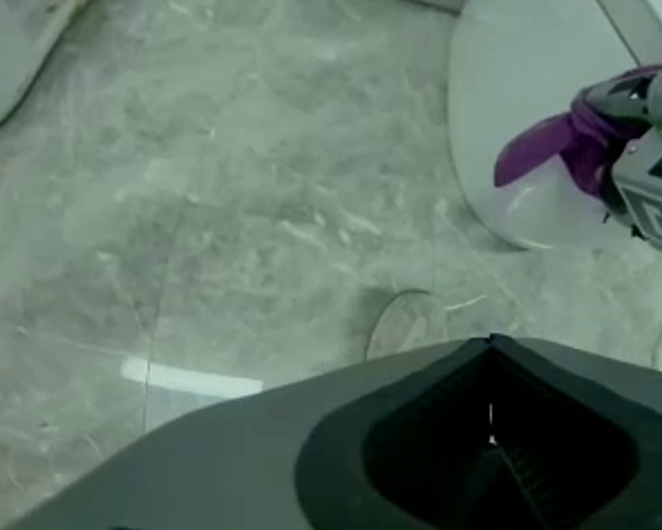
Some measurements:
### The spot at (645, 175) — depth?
roughly 11.7 centimetres

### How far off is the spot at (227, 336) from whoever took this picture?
roughly 53.5 centimetres

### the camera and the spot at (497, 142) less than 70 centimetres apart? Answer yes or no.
yes

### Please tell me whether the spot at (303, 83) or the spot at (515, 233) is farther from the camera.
the spot at (303, 83)

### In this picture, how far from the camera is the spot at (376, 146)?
roughly 61.8 centimetres

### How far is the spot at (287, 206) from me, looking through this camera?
roughly 57.8 centimetres

